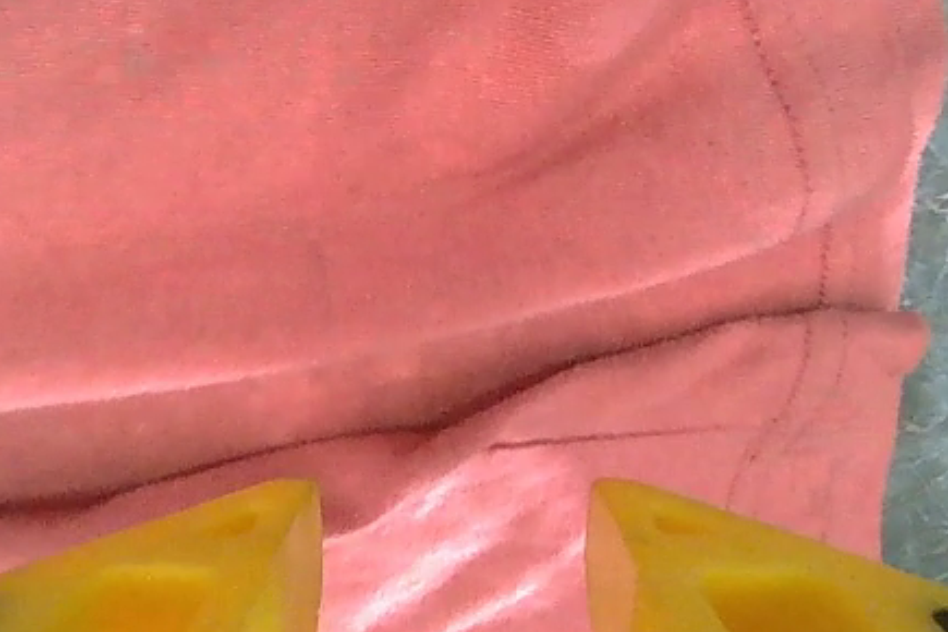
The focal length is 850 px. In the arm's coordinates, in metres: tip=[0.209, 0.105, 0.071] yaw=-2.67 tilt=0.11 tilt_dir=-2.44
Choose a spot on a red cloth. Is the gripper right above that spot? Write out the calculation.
Red cloth: at (362, 77)
Going straight down, the gripper lands at: (424, 289)
Error right in the image ~ -0.008 m
Error up in the image ~ 0.035 m
Image right, in the arm's axes = (cos(yaw), sin(yaw)) = (cos(-2.67), sin(-2.67)) = (-0.891, -0.454)
Image up, in the arm's axes = (-sin(yaw), cos(yaw)) = (0.454, -0.891)
Move = error right * image right + error up * image up = -0.008 * (-0.891, -0.454) + 0.035 * (0.454, -0.891) = (0.023, -0.028) m
New position = tip + move = (0.209, 0.105) + (0.023, -0.028) = (0.232, 0.077) m
Distance to move = sqrt(0.023**2 + (-0.028)**2) = 0.036 m
Lined up (within 0.02 m)? 0.036 >= 0.02, so no
